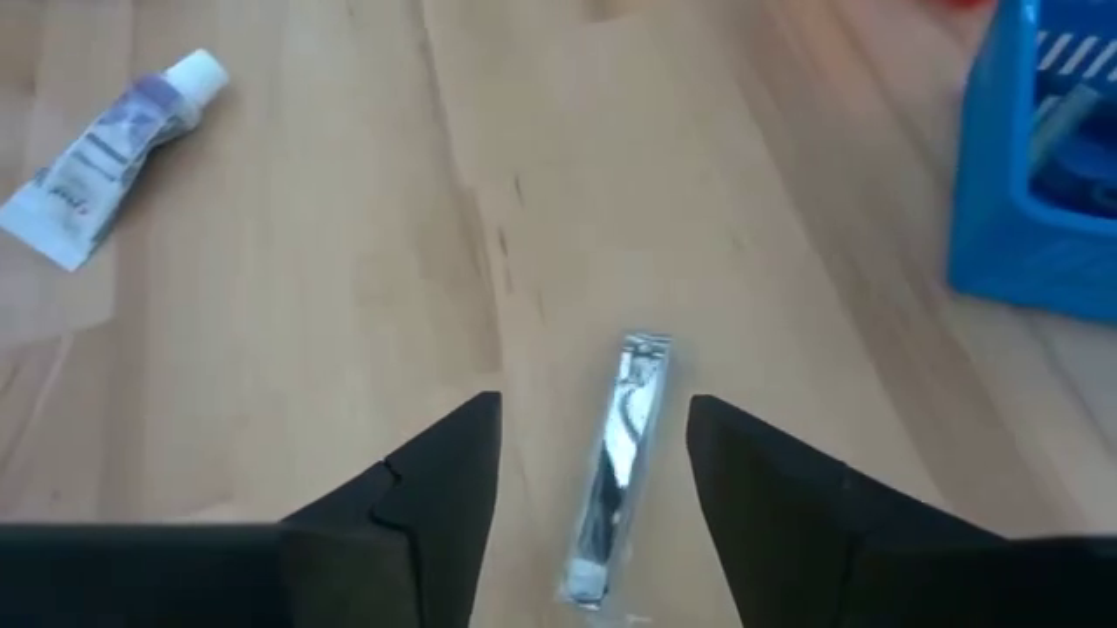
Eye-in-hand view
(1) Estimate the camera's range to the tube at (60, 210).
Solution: about 21.7 centimetres
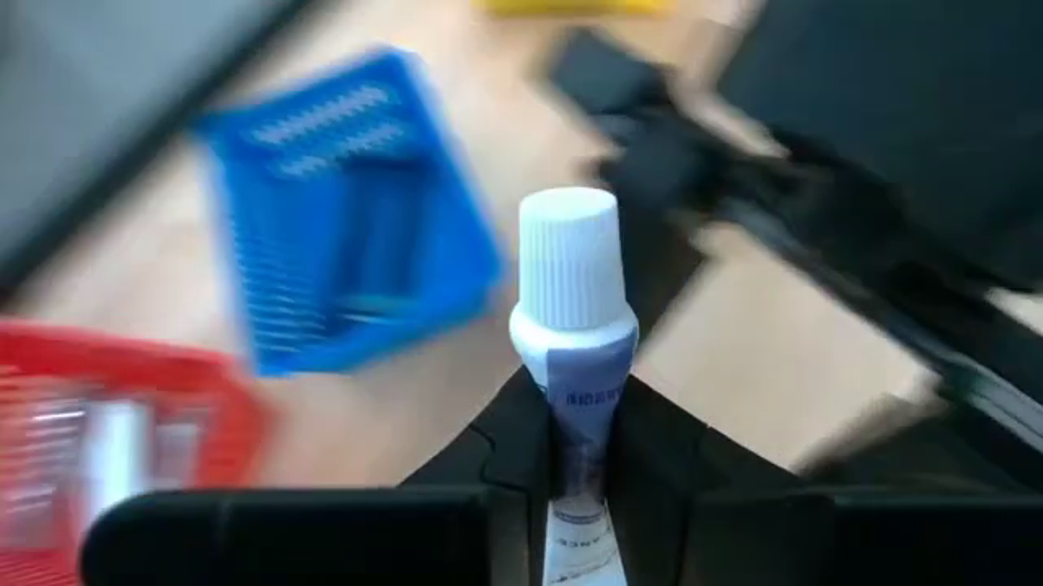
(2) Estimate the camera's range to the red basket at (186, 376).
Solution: about 23.7 centimetres
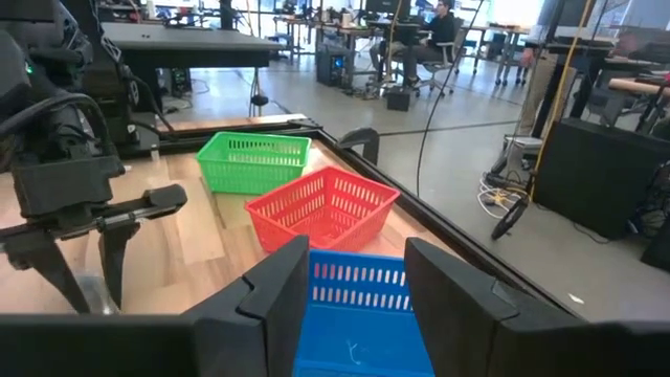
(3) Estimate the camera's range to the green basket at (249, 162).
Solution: about 46.2 centimetres
